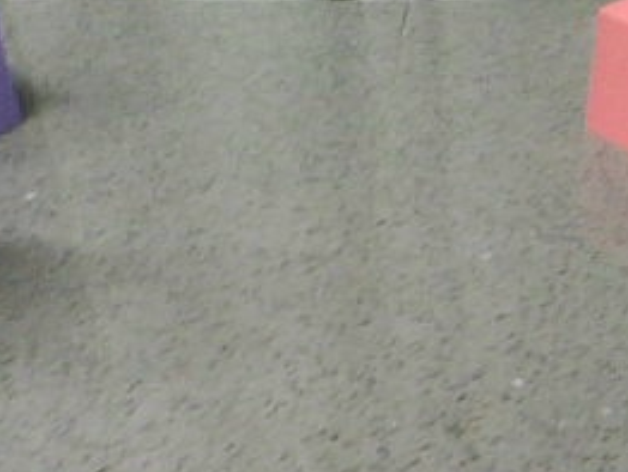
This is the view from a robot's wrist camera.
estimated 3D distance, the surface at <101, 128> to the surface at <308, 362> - 20.1 cm
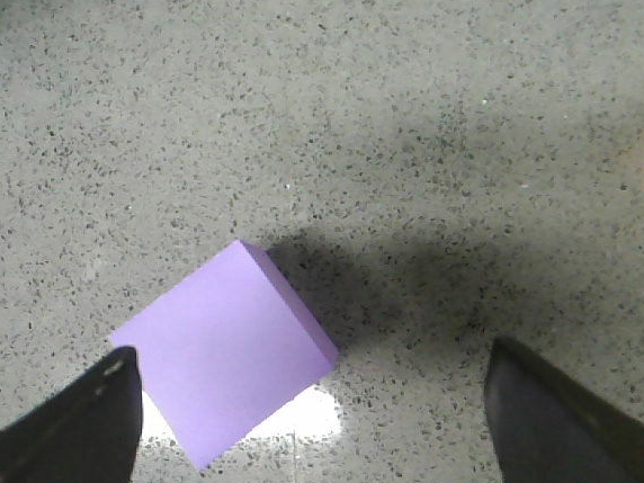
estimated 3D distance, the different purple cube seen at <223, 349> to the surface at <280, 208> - 8.7 cm
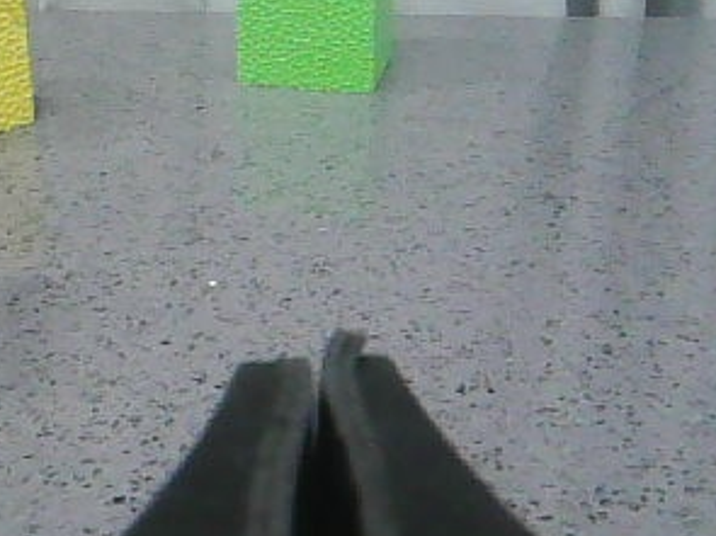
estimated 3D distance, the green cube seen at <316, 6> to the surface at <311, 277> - 18.2 cm
